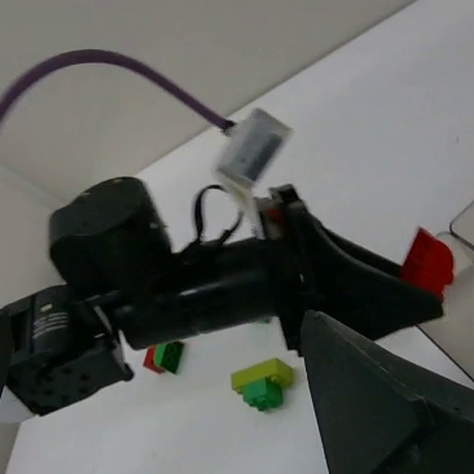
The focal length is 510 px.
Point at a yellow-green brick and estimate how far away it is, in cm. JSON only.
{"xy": [273, 371], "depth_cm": 54.5}
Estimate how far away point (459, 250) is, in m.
0.490
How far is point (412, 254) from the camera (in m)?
0.338
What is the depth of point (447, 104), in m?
0.592
